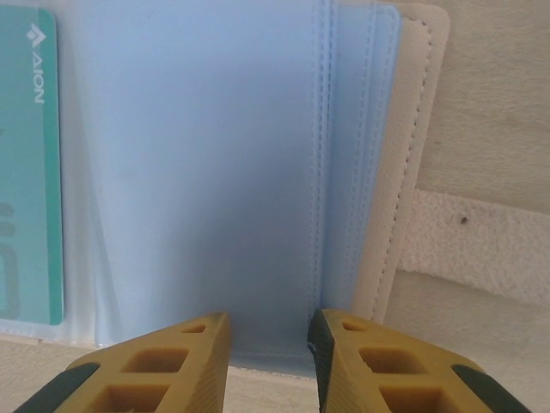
gripper move toward the card holder at (x=216, y=172) = 1.6 centimeters left, 3.9 centimeters up and 1.7 centimeters forward.
